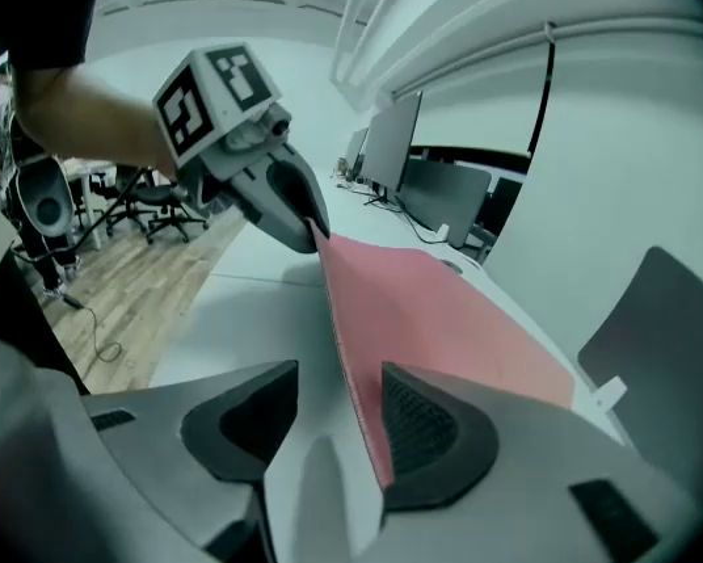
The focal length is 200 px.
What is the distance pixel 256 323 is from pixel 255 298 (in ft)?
0.13

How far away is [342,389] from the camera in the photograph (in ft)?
0.54

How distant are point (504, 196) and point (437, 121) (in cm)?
77.8

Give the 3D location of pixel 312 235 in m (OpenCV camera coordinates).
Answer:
(-0.037, -0.044, 0.185)

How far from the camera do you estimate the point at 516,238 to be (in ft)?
2.03

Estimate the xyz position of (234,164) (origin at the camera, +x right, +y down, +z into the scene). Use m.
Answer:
(-0.090, -0.089, 0.122)

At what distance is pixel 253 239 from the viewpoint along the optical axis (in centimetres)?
33.4

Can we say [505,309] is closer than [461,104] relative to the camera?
Yes

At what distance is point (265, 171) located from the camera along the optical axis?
0.485 ft

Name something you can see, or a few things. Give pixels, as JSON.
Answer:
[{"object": "mat", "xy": [441, 312]}]

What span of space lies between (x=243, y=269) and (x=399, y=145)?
2.382 ft

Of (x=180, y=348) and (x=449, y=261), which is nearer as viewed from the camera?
(x=180, y=348)

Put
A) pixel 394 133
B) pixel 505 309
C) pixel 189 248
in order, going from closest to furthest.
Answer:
pixel 505 309, pixel 394 133, pixel 189 248

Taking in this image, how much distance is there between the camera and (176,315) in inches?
35.63

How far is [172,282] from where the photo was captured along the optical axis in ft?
3.51

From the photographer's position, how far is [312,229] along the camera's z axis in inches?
7.00

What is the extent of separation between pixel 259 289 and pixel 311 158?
286.1 centimetres

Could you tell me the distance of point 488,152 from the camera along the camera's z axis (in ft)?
2.44
